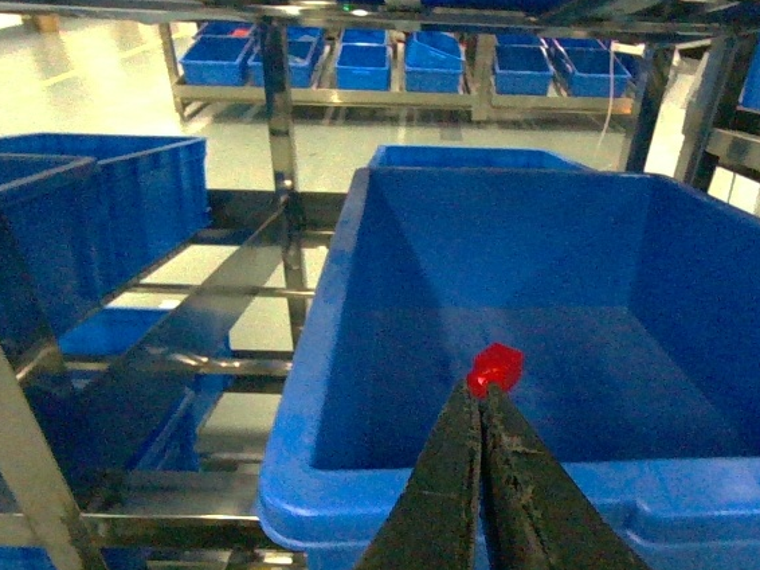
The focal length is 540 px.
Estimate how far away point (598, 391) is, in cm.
51.4
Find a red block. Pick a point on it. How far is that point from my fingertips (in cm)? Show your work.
Where the fingertips would meet: at (469, 395), depth ≈ 10.1 cm
Red block: at (496, 366), depth ≈ 50.3 cm
Forward = object depth − fingertip depth = 50.3 − 10.1 = 40.2 cm
Right of the fingertips ≈ 6.1 cm
Down from the fingertips ≈ 6.4 cm
Total distance = √(forward² + right² + down²) = √(40.2² + 6.1² + 6.4²) = 41.2 cm
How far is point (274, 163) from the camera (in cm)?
98.9
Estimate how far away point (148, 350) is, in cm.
48.6
